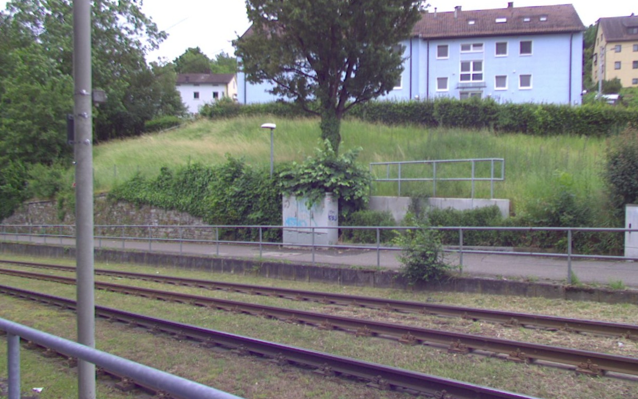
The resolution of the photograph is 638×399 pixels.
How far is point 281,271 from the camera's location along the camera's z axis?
43.2 feet

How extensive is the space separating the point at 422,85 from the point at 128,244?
3176 cm

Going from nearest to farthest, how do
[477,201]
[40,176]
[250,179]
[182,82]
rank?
1. [477,201]
2. [250,179]
3. [40,176]
4. [182,82]

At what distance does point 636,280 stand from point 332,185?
30.4 ft

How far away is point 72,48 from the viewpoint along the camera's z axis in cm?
342

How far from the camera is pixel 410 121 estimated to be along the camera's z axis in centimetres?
3593

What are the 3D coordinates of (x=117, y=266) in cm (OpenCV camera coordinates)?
(-604, 197, 1606)

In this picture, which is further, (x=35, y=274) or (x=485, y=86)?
(x=485, y=86)

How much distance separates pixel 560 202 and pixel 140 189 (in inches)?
751

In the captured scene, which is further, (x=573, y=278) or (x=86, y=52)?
(x=573, y=278)

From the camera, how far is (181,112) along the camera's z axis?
5696 cm

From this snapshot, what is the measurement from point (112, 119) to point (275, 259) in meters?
44.5

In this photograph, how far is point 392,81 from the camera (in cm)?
2279

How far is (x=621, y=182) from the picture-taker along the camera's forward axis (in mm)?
10404

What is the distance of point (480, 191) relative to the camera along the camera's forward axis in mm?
13408

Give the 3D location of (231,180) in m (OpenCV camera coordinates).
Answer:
(-3.17, -0.69, 19.39)

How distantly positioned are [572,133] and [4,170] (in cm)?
3649

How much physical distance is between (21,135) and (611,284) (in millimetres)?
37813

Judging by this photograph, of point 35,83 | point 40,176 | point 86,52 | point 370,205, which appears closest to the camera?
point 86,52

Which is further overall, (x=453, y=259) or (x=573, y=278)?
(x=453, y=259)

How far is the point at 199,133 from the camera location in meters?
38.9

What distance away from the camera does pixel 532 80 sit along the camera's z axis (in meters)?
42.6

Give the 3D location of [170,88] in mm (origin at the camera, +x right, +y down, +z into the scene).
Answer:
(-15587, -11418, 55985)
